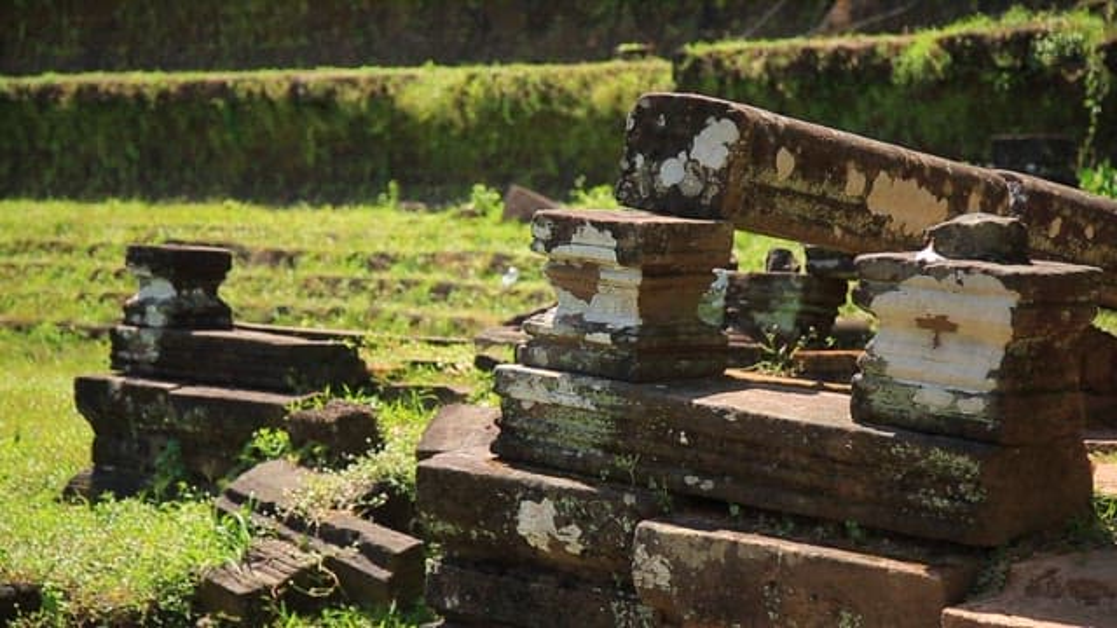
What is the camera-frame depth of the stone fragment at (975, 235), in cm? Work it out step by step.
Edge pixels: (926, 233), (1028, 241)
Physical span parallel to the image plane ≈ 24.1 cm
Span in the image = √((1028 − 926)² + (241 − 233)²) = 102 px
Focal length ≈ 1610 px
Distance from the camera = focal length × physical span / span in the image = 1610 × 24.1 / 102 = 380.4 cm
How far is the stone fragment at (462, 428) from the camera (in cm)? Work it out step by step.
Edge pixels: (416, 446), (498, 429)
Physical span parallel to the image plane ≈ 30.5 cm
Span in the image = √((498 − 416)² + (446 − 429)²) = 84 px
Distance from the camera = focal length × physical span / span in the image = 1610 × 30.5 / 84 = 584.6 cm
